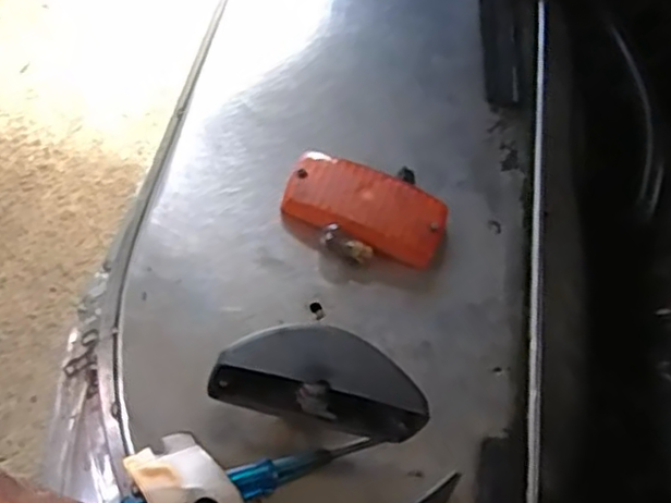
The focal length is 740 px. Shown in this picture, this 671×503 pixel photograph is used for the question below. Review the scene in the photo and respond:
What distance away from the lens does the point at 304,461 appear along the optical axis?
1.686 feet

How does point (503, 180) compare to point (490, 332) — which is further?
point (503, 180)

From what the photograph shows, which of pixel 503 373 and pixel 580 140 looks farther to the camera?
pixel 580 140

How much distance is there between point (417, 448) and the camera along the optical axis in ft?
1.808

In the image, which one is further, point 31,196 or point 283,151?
point 31,196

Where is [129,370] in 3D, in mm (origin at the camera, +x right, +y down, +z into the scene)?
(-154, 89, 538)

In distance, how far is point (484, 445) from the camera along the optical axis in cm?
56.3

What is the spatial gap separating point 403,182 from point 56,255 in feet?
3.890

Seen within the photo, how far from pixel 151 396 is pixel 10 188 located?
4.468ft

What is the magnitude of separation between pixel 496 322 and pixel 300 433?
0.615 feet

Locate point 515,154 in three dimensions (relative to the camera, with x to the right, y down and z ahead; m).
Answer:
(0.165, -0.092, 0.718)

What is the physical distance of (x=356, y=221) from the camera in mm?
619

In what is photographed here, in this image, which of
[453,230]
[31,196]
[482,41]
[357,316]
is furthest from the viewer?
[31,196]

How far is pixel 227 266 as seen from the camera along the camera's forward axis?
0.592 meters

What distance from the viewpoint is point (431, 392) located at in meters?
0.576

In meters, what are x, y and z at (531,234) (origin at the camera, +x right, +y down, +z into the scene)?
(0.167, -0.015, 0.675)

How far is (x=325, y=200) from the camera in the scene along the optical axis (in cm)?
62.3

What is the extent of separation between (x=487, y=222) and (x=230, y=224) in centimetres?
22.9

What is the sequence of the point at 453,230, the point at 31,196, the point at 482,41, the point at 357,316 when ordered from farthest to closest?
the point at 31,196 → the point at 482,41 → the point at 453,230 → the point at 357,316

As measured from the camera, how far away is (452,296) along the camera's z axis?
2.041 ft

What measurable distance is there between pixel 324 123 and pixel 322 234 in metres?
0.141

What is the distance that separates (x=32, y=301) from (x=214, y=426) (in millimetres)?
1175

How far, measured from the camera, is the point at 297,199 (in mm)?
623
